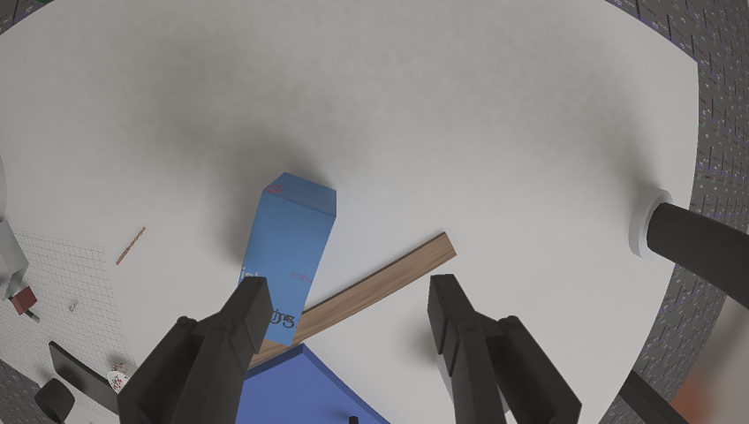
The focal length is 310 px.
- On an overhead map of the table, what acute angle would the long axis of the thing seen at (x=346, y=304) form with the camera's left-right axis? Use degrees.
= 30
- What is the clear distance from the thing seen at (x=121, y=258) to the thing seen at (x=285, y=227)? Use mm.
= 104
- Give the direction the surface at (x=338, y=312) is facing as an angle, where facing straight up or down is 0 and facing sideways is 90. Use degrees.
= 0
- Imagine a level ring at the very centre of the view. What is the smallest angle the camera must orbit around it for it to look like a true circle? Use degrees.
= 17
